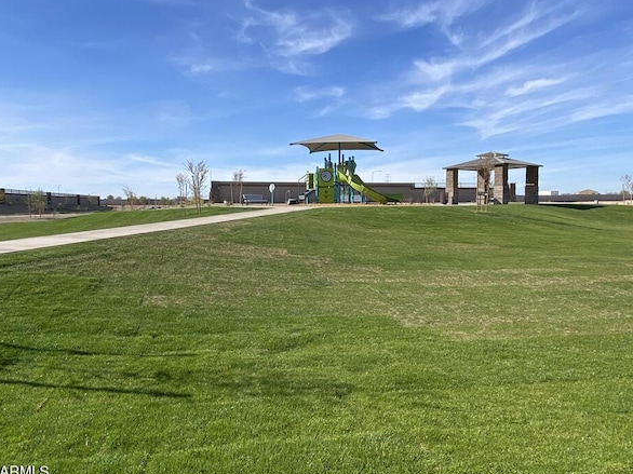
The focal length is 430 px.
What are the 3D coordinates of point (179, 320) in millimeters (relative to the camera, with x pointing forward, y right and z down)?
(5709, -1850, 1126)

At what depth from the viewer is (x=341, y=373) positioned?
439 centimetres

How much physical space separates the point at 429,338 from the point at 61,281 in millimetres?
5523

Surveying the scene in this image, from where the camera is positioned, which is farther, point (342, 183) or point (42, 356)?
point (342, 183)

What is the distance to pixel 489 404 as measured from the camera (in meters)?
3.80

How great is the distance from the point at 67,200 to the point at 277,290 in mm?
74289

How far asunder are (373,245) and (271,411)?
35.3ft

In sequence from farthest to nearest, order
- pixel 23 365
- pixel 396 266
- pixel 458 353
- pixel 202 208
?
1. pixel 202 208
2. pixel 396 266
3. pixel 458 353
4. pixel 23 365

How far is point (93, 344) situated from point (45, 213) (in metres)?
64.1

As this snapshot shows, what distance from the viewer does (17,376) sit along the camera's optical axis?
12.9 feet

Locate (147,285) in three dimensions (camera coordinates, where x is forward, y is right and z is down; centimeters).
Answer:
(699, -281, 81)

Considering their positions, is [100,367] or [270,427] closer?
[270,427]

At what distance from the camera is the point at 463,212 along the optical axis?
24.6 m

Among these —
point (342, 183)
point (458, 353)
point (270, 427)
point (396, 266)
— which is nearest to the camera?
point (270, 427)

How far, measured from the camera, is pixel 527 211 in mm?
28482

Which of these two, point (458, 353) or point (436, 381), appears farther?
point (458, 353)

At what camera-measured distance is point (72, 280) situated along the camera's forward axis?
661 centimetres

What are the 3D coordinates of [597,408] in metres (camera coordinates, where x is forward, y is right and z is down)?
(3.74, 2.42, 1.48)

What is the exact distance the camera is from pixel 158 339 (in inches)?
197

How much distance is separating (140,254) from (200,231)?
3648 mm

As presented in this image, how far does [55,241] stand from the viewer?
9823mm

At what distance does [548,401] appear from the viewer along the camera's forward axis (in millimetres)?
3896

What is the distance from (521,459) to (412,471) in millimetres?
797
